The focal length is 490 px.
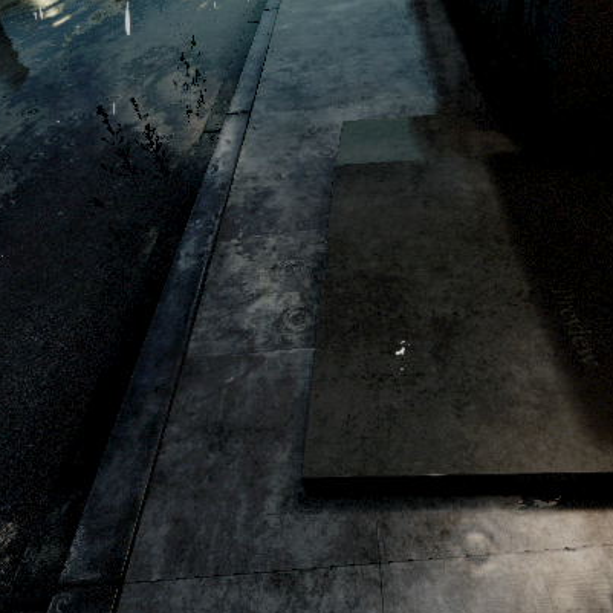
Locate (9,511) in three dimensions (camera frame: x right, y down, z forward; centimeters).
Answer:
(-178, 123, 328)

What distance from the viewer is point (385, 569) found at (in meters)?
2.41

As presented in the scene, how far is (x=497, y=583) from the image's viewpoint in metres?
2.28

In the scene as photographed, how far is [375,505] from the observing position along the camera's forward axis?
2.63 m

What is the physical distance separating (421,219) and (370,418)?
188 centimetres

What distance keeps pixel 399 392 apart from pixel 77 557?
185cm

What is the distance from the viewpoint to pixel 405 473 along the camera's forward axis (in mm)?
2476

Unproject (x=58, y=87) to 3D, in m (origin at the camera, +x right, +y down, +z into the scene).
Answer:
(-4.44, -3.99, 9.04)

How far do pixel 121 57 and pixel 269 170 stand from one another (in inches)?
267

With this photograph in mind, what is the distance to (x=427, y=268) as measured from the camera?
11.4 feet

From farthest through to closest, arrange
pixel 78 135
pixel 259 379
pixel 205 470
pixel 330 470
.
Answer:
pixel 78 135
pixel 259 379
pixel 205 470
pixel 330 470

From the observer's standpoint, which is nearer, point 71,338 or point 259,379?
point 259,379

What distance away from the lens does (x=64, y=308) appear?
4.58m

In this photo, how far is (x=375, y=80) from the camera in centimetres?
676

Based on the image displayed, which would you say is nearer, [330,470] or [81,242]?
[330,470]

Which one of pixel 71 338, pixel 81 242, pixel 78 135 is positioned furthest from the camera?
pixel 78 135

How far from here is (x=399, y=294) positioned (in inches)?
132

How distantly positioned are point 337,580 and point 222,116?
6239 millimetres

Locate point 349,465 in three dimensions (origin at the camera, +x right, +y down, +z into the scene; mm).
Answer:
(231, 800, 2556)

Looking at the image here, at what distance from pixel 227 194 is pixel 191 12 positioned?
9652 millimetres

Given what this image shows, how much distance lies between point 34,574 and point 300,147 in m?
4.45

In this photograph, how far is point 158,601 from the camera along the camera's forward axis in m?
2.51

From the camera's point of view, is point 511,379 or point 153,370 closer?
point 511,379
